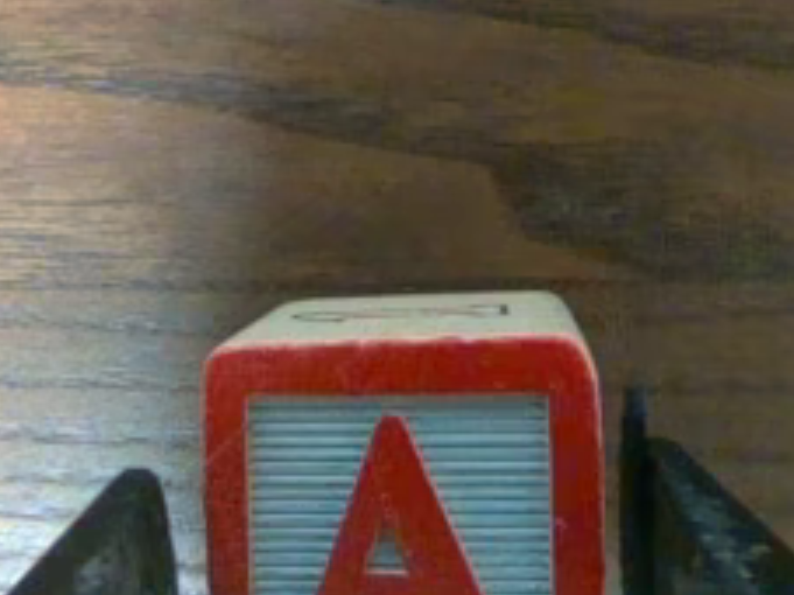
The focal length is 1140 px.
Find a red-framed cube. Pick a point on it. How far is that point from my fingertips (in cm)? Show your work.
Where the fingertips would meet: pixel (368, 562), depth ≈ 9.5 cm
Red-framed cube: pixel (400, 411), depth ≈ 8.4 cm
Forward = object depth − fingertip depth = 8.4 − 9.5 = -1.1 cm
Right of the fingertips ≈ 0.2 cm
Down from the fingertips ≈ -1.5 cm
Total distance = √(forward² + right² + down²) = √((-1.1)² + 0.2² + (-1.5)²) = 1.9 cm
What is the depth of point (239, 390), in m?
0.09
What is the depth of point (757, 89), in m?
0.11
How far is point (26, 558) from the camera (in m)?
0.12
